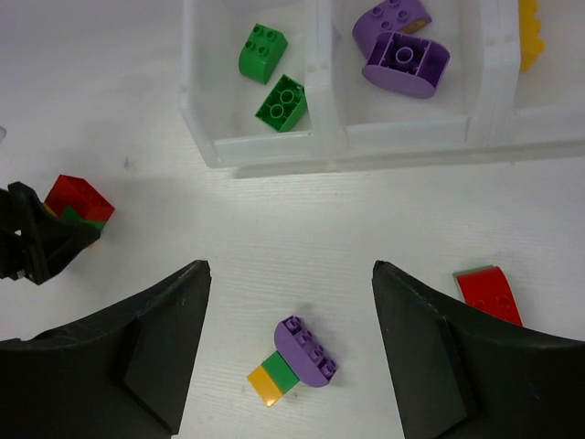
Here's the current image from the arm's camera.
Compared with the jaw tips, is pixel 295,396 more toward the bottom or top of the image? bottom
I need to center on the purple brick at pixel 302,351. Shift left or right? right
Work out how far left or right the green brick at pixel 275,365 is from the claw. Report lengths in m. left by 0.012 metres
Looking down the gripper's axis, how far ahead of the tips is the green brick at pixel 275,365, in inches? ~0.9 inches
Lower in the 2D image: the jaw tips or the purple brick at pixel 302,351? the purple brick at pixel 302,351
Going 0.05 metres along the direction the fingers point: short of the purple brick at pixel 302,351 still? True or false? false
